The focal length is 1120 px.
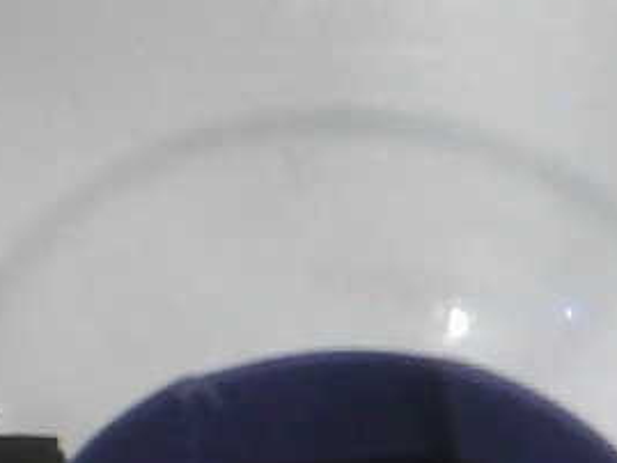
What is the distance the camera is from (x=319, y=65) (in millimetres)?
219

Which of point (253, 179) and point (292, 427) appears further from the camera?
point (253, 179)

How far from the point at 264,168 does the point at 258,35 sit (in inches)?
1.02

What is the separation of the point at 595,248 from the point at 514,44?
4.3cm

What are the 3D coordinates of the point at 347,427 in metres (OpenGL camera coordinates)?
(0.003, -0.014, -0.081)

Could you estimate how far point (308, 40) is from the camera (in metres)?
0.218

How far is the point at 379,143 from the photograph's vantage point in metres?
0.221

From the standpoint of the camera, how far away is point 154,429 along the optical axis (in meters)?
0.082

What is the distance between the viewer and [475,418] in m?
0.080

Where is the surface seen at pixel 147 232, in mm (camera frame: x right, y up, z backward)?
(-32, 0, -227)

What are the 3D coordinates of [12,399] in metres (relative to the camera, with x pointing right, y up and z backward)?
(-0.061, -0.035, -0.235)

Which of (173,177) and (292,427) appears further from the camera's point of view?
(173,177)

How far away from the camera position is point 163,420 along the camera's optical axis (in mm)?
82

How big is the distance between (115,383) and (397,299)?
0.061 m

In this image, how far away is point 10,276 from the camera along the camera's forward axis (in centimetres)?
23.1

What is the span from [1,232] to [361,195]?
2.87 inches

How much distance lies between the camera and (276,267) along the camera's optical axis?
22.7cm

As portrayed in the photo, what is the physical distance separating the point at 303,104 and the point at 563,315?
0.220 ft

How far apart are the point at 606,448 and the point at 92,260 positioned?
0.162 m

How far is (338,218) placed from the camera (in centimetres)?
22.4
